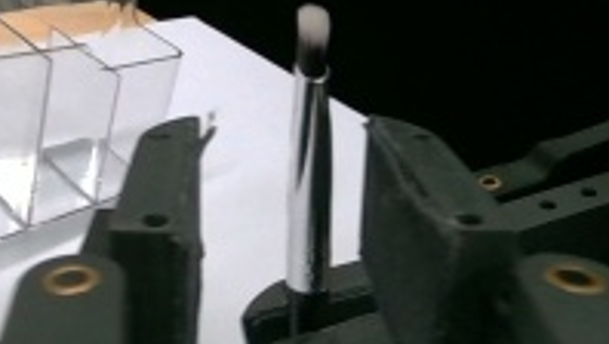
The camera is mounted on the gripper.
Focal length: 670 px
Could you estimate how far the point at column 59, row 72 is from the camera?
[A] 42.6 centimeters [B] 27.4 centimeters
[B]
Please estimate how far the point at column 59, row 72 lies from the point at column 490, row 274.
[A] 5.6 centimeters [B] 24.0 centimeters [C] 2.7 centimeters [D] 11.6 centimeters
[B]
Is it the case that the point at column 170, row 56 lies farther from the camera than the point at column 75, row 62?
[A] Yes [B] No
[A]
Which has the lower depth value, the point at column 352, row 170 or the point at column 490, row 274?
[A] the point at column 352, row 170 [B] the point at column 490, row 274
[B]
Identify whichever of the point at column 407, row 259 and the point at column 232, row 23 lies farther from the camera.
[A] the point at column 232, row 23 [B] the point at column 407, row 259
[A]
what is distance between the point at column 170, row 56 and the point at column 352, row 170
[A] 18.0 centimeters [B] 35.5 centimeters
[A]
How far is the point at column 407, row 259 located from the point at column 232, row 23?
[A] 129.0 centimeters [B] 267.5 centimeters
[A]
